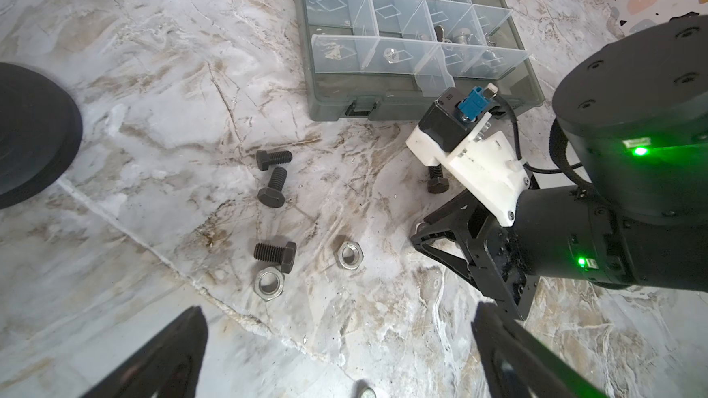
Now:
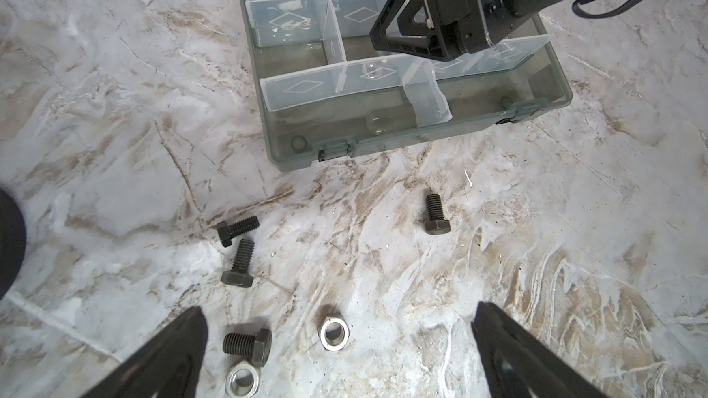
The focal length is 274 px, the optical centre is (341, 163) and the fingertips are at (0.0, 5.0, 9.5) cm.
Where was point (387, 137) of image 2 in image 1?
[405, 103]
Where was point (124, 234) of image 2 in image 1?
[172, 147]
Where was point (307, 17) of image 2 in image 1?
[346, 3]
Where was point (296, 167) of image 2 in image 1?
[327, 118]
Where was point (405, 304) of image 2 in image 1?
[408, 245]
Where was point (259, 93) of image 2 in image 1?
[307, 49]
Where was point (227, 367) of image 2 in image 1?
[254, 273]
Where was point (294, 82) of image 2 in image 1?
[336, 46]
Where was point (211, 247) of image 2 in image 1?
[247, 172]
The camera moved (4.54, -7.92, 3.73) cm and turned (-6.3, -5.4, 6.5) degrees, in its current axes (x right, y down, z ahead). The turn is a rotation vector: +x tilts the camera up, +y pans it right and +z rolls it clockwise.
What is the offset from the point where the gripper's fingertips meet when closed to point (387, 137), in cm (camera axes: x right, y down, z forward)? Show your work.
Match in image 1: (405, 103)
Lens distortion: small
Corrected for the turn = (405, 103) rotated by (6.3, 5.4, -6.5) degrees = (426, 60)
Shift in y = 60 - 137 = -77 px
Pixels from centre = 60 - 163 = -103 px
Depth = (focal length * move down - pixels from centre * move ahead) / shift = (274 * (-7.92) - (-103) * 3.73) / (-77) = (-2170.08 - (-384.19)) / (-77) = -1785.89 / (-77) = 23.2 cm
Right of the camera = (x - centre x) * depth / focal length = (387 - 341) * 23.2 / 274 = 3.9 cm
Down from the camera = (y - centre y) * depth / focal length = (137 - 163) * 23.2 / 274 = -2.2 cm
From the fingertips = (right, down, depth) - fingertips = (3.9, -2.2, 23.2) - (0.0, 5.0, 9.5) = (3.9, -7.2, 13.7) cm
Between the fingers? no
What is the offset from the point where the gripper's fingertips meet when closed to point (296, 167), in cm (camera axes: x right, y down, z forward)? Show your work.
Match in image 1: (327, 118)
Lens distortion: small
Corrected for the turn = (327, 118) rotated by (6.3, 5.4, -6.5) degrees = (346, 87)
Shift in y = 87 - 167 = -80 px
Pixels from centre = 87 - 163 = -76 px
Depth = (focal length * move down - pixels from centre * move ahead) / shift = (274 * (-7.92) - (-76) * 3.73) / (-80) = (-2170.08 - (-283.48)) / (-80) = -1886.6 / (-80) = 23.6 cm
Right of the camera = (x - centre x) * depth / focal length = (296 - 341) * 23.6 / 274 = -3.9 cm
Down from the camera = (y - centre y) * depth / focal length = (167 - 163) * 23.6 / 274 = 0.3 cm
From the fingertips = (right, down, depth) - fingertips = (-3.9, 0.3, 23.6) - (0.0, 5.0, 9.5) = (-3.9, -4.7, 14.1) cm
Between the fingers? no
